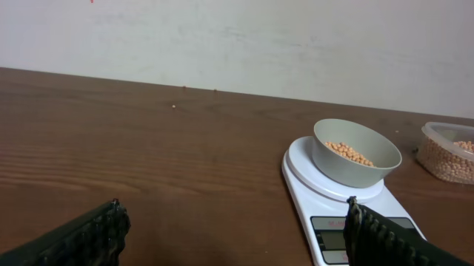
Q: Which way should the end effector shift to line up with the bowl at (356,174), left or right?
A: Right.
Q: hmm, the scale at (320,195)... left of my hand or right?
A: Right.
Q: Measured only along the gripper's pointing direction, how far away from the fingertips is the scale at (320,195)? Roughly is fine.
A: 176 mm.
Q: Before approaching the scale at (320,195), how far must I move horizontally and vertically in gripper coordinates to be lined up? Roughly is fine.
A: Right: 106 mm and down: 140 mm.
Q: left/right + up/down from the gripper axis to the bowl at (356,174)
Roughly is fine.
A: Right: 145 mm and down: 105 mm.
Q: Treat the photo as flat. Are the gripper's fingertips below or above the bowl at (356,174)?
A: Below.
